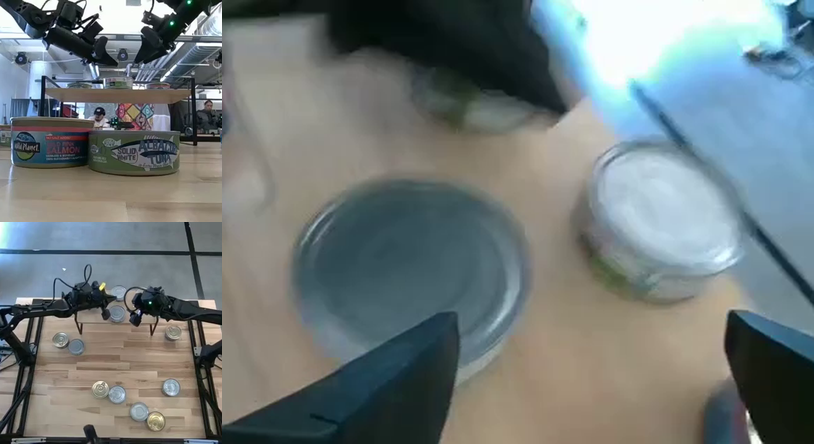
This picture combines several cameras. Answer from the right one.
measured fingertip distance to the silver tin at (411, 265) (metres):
0.092
